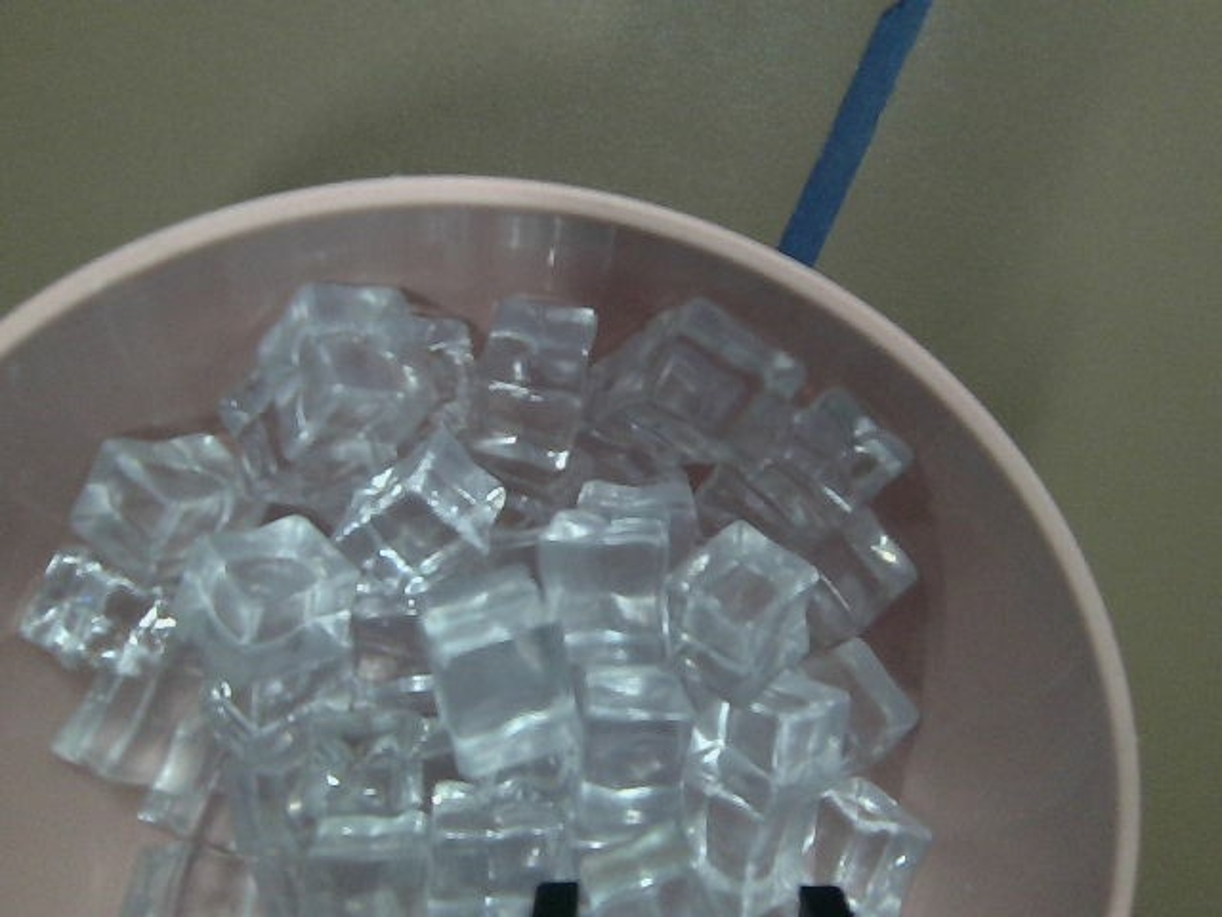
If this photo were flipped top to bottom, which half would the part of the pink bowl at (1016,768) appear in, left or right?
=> Right.
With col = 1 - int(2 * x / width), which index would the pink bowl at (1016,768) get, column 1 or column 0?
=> Column 0.
